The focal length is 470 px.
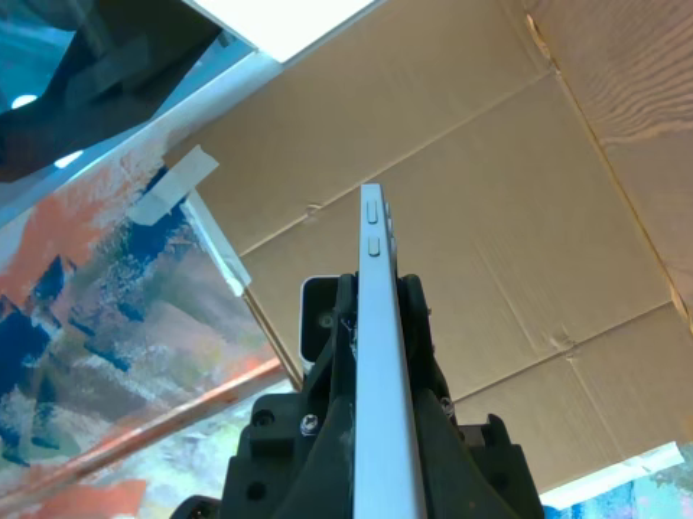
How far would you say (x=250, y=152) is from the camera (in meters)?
0.785

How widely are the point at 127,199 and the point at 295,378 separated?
43.9cm

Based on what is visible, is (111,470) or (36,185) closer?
(36,185)

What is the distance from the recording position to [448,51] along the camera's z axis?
2.235ft

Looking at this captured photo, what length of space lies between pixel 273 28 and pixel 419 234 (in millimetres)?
364

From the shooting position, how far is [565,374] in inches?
28.49

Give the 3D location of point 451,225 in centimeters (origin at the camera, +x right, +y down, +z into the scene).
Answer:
(16.5, -5.3, 72.8)

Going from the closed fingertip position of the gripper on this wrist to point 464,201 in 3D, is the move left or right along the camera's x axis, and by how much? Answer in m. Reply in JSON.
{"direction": "right", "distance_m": 0.178}

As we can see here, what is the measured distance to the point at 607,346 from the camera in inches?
27.65

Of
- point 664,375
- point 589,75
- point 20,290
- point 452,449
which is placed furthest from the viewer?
point 20,290

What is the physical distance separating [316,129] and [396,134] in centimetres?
12.8

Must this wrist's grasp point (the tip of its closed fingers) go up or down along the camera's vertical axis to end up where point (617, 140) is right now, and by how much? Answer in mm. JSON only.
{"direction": "up", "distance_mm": 188}

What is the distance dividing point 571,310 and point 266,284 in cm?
50.0

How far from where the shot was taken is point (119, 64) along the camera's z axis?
2.662 feet

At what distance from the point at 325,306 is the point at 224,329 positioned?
0.697m

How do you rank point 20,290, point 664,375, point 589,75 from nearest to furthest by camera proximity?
1. point 589,75
2. point 664,375
3. point 20,290

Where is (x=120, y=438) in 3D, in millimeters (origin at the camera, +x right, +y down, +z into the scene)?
(-450, 359, 957)

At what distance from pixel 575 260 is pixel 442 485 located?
714 mm

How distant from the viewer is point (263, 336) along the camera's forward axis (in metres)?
0.842

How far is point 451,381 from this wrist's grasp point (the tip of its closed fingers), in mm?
714

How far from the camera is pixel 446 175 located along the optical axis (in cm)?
71.6

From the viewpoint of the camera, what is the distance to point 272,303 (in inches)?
32.36

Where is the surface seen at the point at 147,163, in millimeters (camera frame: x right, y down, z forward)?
(-346, -168, 838)

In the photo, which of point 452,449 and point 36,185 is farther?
point 36,185

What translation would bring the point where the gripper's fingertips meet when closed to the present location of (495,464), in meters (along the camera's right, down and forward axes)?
(0.047, 0.037, 0.065)

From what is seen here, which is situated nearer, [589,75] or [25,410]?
[589,75]

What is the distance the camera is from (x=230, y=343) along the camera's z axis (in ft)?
2.822
